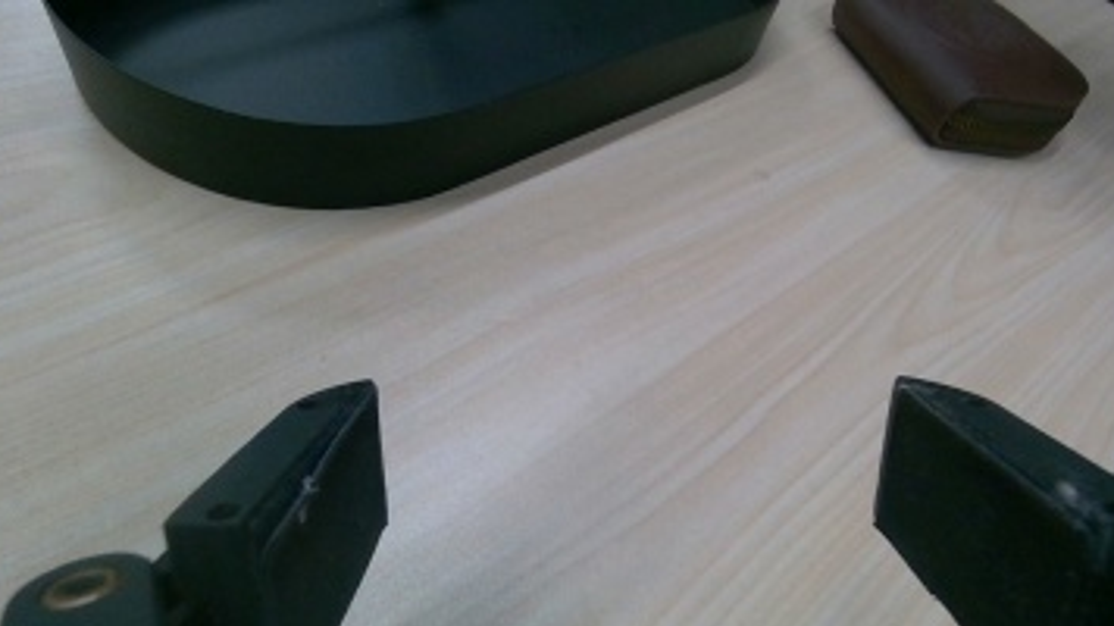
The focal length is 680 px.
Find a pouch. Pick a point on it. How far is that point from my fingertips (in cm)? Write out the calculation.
Where the fingertips would meet: at (624, 421), depth ~ 11.4 cm
Pouch: at (959, 70), depth ~ 28.1 cm
Ahead = object depth - fingertip depth = 28.1 - 11.4 = 16.7 cm
Right of the fingertips ~ 15.4 cm
Down from the fingertips ~ -13.5 cm
Distance = sqrt(ahead**2 + right**2 + down**2) = sqrt(16.7**2 + 15.4**2 + (-13.5)**2) = 26.4 cm
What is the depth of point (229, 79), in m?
0.219
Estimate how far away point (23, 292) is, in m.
0.163
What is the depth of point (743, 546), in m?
0.168
